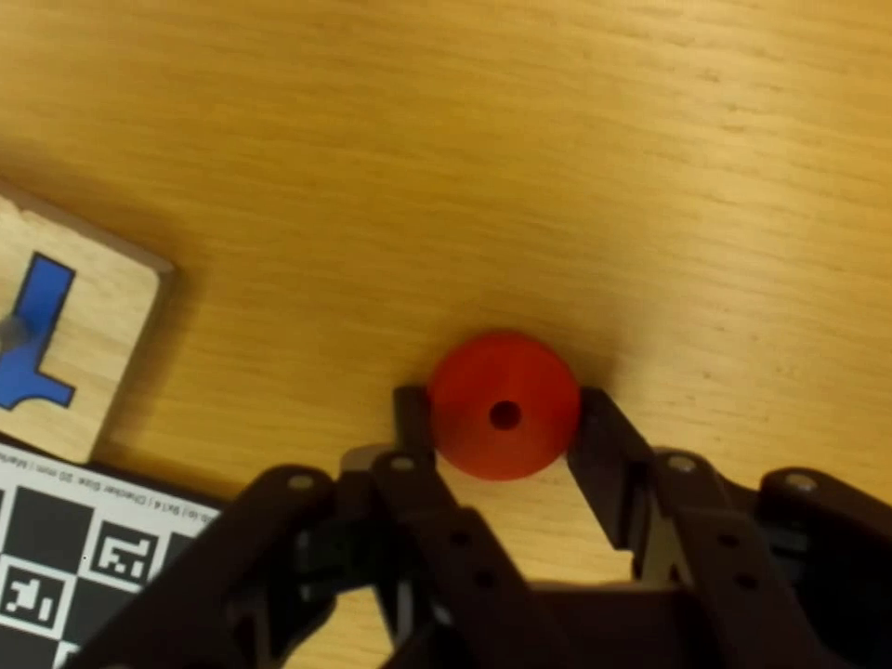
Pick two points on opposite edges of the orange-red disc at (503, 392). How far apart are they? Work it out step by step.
Real span ≈ 3.6 cm
Edge pixels: (496, 330), (515, 478)
Apparent span = √((515 − 496)² + (478 − 330)²) = 149 px
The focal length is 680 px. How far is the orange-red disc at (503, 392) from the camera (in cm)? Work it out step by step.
Distance from the camera = focal length × real span ÷ apparent span = 680 × 3.6 ÷ 149 = 16.4 cm
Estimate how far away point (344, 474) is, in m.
0.132
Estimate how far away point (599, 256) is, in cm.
15.8
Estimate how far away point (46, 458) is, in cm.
17.0
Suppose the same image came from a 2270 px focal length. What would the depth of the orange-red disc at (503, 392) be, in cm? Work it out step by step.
Distance from the camera = focal length × real span ÷ apparent span = 2270 × 3.6 ÷ 149 = 54.8 cm
